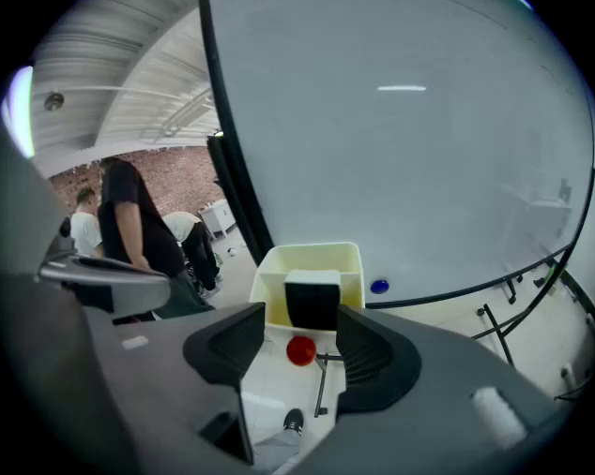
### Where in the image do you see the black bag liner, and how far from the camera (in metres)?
no black bag liner visible

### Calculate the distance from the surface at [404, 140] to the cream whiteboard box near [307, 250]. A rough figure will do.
0.16 m

